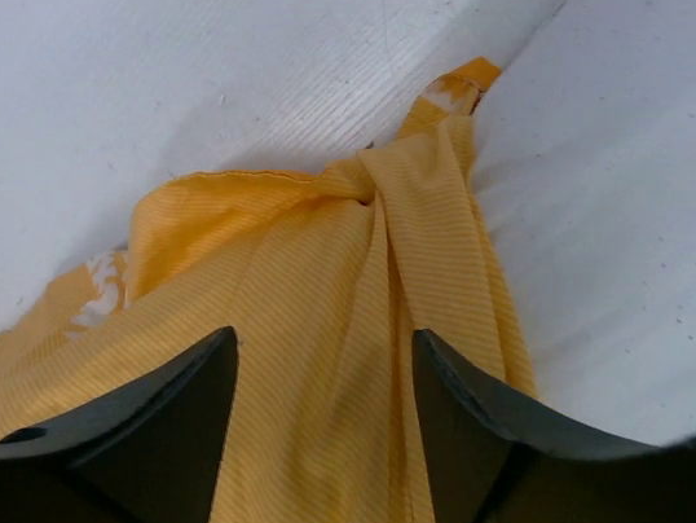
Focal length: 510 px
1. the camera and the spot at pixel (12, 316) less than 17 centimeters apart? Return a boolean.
false
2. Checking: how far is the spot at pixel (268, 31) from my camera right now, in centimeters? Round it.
29 centimeters.
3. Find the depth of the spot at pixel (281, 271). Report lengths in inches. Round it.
Looks like 9 inches.
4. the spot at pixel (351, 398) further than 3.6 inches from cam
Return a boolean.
true
